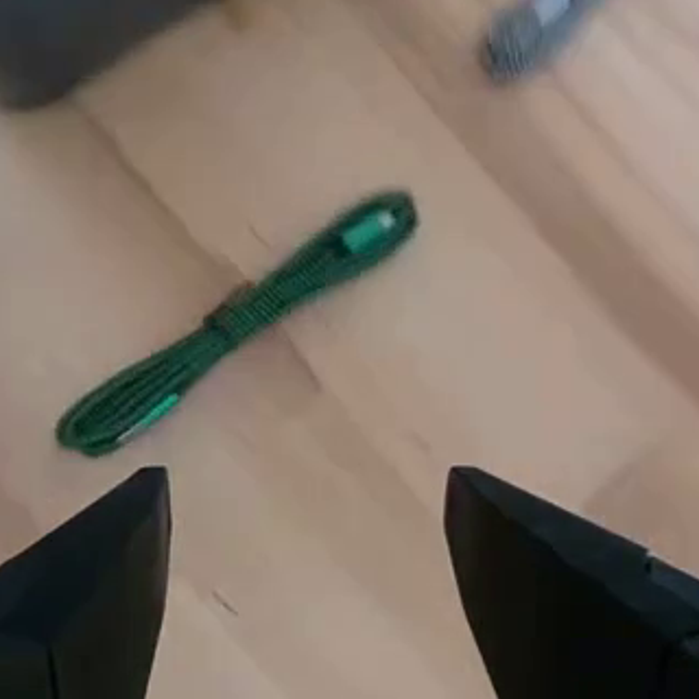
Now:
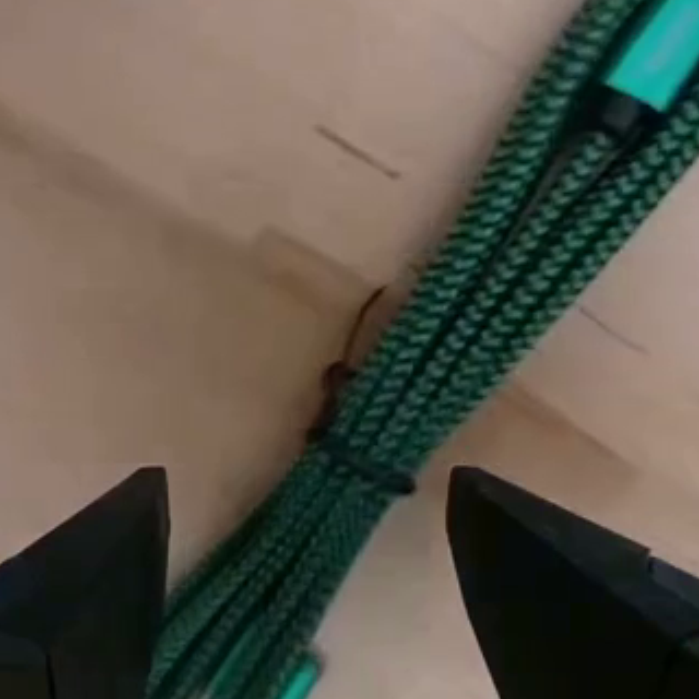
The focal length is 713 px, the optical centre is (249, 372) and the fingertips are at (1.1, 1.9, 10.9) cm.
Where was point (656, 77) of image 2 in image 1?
[355, 242]
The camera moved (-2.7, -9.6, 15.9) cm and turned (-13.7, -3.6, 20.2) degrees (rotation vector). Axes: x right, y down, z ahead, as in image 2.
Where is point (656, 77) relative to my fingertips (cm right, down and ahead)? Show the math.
Match in image 1: (355, 242)
Lens distortion: small
Without the rotation = (355, 242) rotated by (13.7, 3.6, -20.2) degrees = (323, 15)
Parallax in x = 323 − 656 = -333 px
Pixels from centre = 323 − 249 = 74 px
Depth = (focal length × move right − pixels from centre × move ahead) ÷ parallax = (713 × (-2.7) − 74 × 15.9) ÷ (-333) = (-1925.1 − 1176.6) ÷ (-333) = -3101.7 ÷ (-333) = 9.3 cm
Right of the camera = (x − centre x) × depth ÷ focal length = (656 − 249) × 9.3 ÷ 713 = 5.3 cm
Down from the camera = (y − centre y) × depth ÷ focal length = (77 − 372) × 9.3 ÷ 713 = -3.8 cm
From the fingertips = (right, down, depth) − fingertips = (5.3, -3.8, 9.3) − (1.1, 1.9, 10.9) = (4.2, -5.7, -1.6) cm
Between the fingers? no
